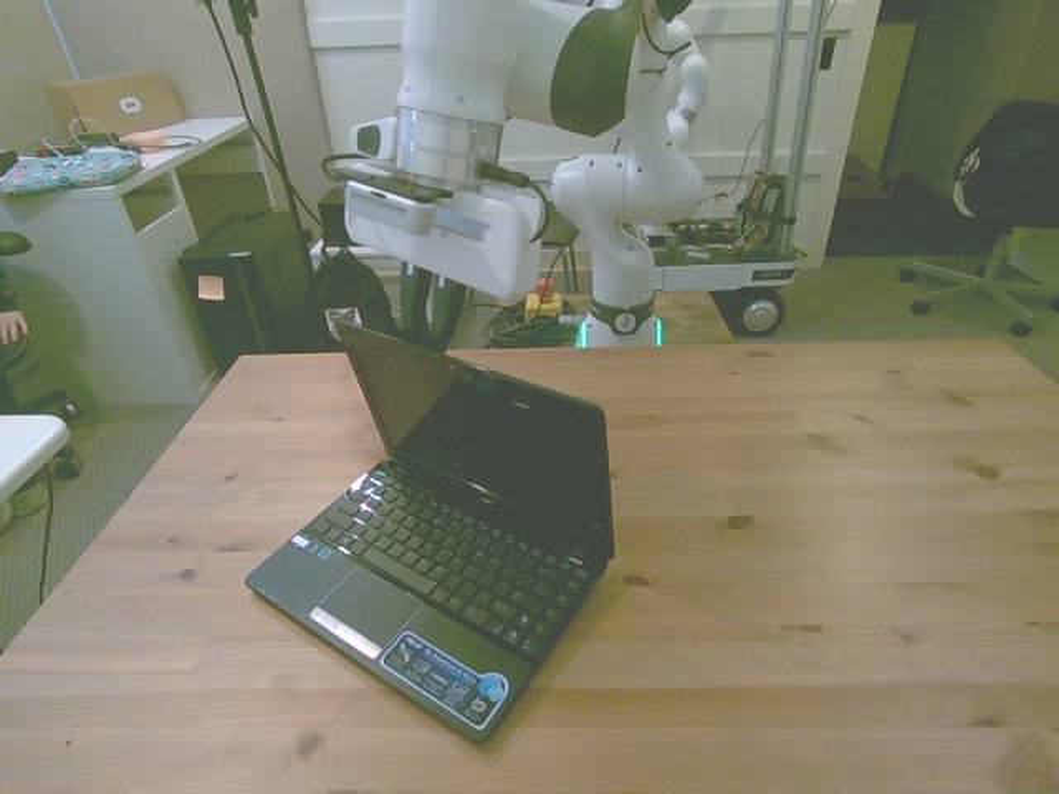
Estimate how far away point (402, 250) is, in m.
0.559
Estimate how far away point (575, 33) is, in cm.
50.6
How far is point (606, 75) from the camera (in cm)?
50.8
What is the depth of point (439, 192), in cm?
51.0
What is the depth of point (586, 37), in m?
0.503
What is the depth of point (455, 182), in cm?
49.7
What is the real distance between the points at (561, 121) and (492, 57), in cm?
10.0
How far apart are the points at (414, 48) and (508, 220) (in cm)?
13.8
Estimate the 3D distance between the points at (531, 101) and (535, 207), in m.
0.117
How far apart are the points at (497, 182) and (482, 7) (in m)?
0.117
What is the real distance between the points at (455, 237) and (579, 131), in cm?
14.7
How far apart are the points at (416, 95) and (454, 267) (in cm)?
13.0
